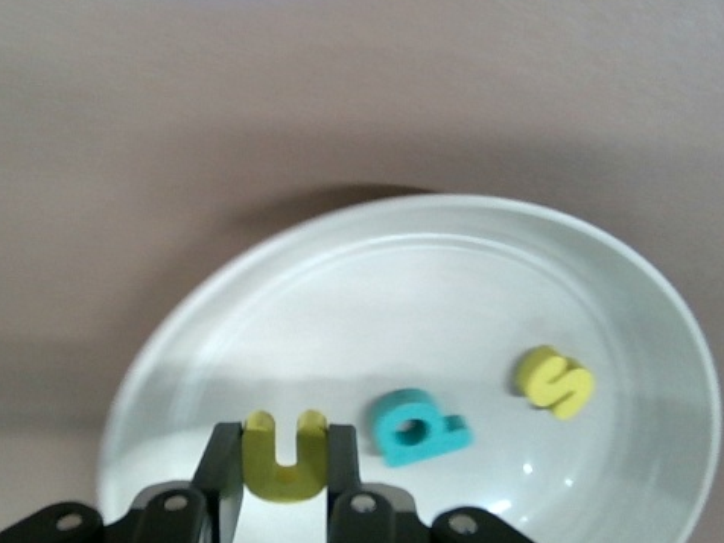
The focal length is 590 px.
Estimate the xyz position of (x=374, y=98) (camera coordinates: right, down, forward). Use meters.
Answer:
(0.004, -0.051, 0.170)

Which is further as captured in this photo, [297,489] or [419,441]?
[419,441]

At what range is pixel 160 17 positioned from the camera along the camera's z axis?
0.504 ft

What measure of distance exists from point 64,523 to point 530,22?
0.557 ft

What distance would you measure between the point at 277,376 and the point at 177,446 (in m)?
0.041

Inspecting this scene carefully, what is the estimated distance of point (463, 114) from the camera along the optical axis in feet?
0.578

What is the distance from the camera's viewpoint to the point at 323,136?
172 millimetres

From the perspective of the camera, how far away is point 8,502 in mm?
200

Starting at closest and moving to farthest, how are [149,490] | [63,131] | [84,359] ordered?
[149,490]
[63,131]
[84,359]

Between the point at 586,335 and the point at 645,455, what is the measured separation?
5.4 centimetres

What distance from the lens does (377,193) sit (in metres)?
0.181

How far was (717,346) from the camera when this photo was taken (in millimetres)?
221

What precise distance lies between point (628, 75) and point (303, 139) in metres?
0.100

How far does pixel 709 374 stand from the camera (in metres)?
0.194

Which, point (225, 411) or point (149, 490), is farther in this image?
point (225, 411)

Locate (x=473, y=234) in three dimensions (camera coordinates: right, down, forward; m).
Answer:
(0.034, -0.011, 0.182)

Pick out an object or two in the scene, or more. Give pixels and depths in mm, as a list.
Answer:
- round beige plate (627,321): 198 mm

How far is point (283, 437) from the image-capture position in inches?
7.92
